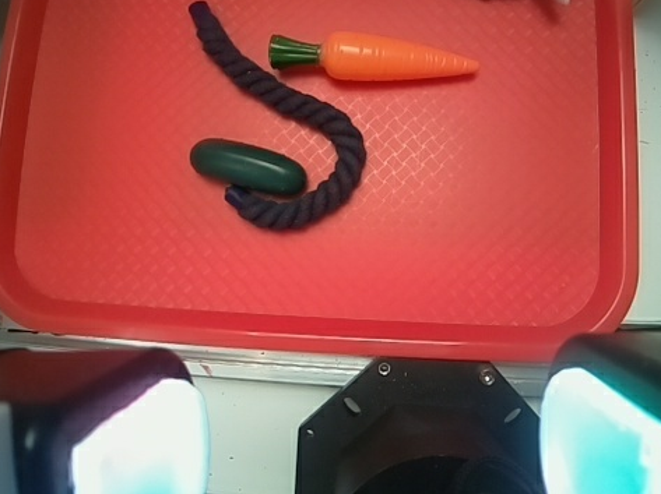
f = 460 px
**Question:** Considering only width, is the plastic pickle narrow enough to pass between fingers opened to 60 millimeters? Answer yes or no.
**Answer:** Yes

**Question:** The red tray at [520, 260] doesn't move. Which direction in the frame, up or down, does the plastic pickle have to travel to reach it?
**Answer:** down

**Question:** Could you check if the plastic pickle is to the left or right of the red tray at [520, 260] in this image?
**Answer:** left

